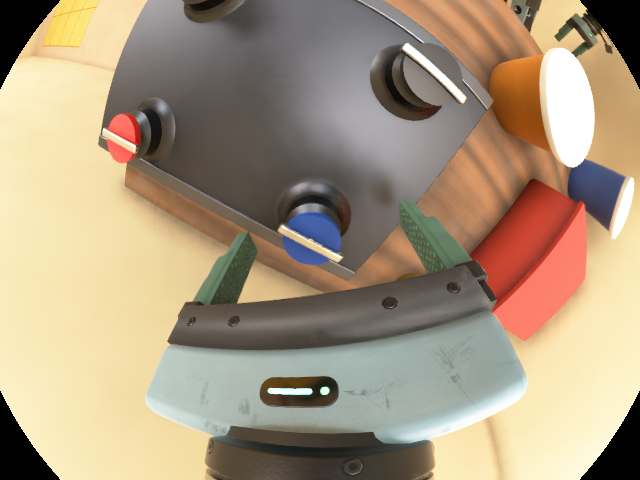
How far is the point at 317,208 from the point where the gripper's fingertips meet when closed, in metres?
0.015

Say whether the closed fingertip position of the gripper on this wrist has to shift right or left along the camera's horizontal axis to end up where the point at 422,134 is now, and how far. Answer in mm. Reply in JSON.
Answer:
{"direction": "right", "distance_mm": 79}

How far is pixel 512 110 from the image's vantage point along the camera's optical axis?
0.117m

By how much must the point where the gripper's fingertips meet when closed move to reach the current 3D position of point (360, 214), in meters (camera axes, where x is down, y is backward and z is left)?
(-0.013, -0.029, -0.033)

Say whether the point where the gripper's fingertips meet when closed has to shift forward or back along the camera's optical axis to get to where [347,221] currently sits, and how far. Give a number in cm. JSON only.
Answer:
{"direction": "forward", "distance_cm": 3.1}

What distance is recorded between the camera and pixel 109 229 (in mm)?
152

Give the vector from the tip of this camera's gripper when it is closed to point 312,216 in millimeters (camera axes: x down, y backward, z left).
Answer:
(-7, 13, 8)

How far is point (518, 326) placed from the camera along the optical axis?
20.3 cm

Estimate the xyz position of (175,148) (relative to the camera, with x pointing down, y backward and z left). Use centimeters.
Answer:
(-8.2, -14.8, 12.9)

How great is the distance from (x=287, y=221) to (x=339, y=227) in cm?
4.0

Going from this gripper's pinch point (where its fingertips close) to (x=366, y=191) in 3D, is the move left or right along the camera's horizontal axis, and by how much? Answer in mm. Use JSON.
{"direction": "right", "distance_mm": 36}

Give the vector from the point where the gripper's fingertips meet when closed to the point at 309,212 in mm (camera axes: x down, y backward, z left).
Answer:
(-10, 9, 10)

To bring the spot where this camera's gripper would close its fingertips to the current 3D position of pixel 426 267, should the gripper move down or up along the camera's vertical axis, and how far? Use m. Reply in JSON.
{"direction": "down", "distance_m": 0.024}

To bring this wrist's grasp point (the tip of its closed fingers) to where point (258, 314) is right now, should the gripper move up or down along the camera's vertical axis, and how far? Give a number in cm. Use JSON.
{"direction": "down", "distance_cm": 3.3}

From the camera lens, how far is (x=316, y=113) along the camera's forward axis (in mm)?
138

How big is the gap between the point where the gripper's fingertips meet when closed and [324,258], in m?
0.023

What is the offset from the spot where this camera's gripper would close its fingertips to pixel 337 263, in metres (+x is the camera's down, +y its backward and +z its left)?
(0.032, -0.057, -0.015)

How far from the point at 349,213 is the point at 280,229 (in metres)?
0.067

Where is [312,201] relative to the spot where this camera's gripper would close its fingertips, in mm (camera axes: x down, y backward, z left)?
(-20, -4, 8)

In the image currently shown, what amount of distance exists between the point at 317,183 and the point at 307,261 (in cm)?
6.2
